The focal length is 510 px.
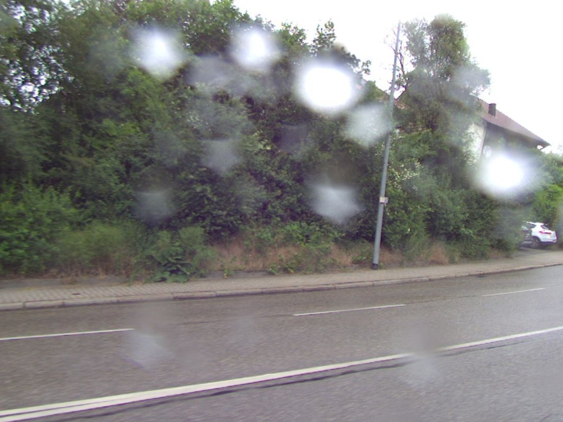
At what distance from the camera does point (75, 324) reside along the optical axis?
39.9ft

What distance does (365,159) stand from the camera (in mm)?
17583

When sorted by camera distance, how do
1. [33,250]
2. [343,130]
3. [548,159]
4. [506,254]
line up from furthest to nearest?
[548,159], [506,254], [343,130], [33,250]

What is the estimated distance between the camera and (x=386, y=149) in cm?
1926

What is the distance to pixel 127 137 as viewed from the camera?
14722 mm

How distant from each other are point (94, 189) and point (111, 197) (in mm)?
489

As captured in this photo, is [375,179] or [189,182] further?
[375,179]

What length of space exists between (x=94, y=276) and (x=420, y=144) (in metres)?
12.4

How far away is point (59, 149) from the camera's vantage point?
13198 millimetres

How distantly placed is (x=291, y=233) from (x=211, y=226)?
2.99m

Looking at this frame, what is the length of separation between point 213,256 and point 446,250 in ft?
35.9

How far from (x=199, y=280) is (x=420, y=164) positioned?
12.4 metres

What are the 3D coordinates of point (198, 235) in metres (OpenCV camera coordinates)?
(-2.34, 0.66, 14.06)

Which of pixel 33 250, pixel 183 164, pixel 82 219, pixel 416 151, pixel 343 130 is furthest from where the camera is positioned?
pixel 416 151

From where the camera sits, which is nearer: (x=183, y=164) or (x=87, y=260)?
(x=87, y=260)

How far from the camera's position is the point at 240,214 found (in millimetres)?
15538

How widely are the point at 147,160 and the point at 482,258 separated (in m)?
14.5

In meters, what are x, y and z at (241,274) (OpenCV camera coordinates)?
(-1.12, 1.72, 14.17)

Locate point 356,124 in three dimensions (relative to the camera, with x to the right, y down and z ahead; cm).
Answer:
(267, -297, 1870)

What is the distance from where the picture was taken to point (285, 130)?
23078mm

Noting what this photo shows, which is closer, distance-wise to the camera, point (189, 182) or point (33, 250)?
point (33, 250)

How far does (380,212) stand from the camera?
18278 millimetres

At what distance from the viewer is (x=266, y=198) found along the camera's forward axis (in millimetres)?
17279
